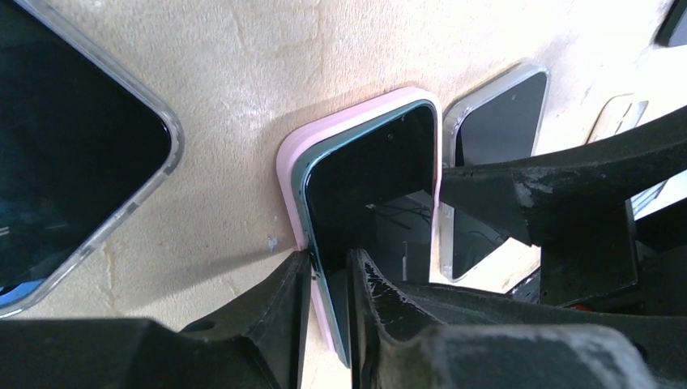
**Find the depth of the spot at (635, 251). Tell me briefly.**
Relative to the camera, the spot at (635, 251) sits at a depth of 14.0 cm.

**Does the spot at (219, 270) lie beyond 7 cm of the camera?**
Yes

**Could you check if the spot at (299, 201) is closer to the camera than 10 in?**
Yes

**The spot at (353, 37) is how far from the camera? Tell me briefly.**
The range from the camera to the spot at (353, 37) is 12.2 cm.

